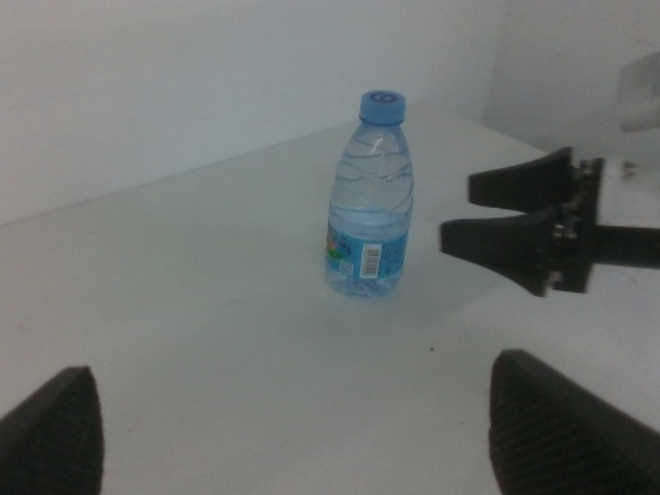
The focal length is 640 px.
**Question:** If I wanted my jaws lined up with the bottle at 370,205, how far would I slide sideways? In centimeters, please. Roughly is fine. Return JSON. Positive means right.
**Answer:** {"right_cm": 6}

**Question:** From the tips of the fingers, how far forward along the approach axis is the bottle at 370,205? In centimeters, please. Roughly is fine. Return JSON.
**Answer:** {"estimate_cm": 36}

